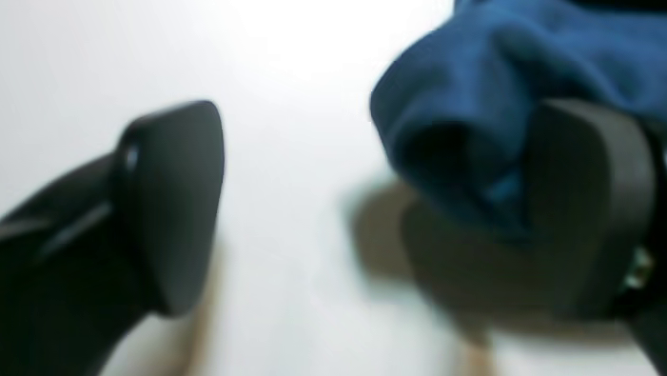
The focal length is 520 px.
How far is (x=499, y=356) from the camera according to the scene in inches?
6.15

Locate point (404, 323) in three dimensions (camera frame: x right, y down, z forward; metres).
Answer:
(0.022, 0.040, 0.156)

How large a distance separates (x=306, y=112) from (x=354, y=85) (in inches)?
0.66

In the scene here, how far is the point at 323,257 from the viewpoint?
156 millimetres

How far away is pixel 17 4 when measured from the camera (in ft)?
0.511

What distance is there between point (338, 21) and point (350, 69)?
1.6 cm

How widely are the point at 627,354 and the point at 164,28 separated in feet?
0.573

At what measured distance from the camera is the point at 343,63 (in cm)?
15.8

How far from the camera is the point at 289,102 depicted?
0.514ft

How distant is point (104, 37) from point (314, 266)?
91 millimetres

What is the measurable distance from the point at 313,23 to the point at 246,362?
0.102 meters

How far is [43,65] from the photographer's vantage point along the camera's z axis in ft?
0.509

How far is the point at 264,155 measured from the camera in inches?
6.13

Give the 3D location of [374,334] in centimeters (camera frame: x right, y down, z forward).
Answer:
(1.3, 4.3, 15.6)

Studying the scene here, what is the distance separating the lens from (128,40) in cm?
15.7

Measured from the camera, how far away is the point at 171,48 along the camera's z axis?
157 mm

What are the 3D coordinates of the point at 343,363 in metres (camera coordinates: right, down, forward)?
(0.003, 0.051, 0.155)

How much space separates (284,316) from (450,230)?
56 millimetres
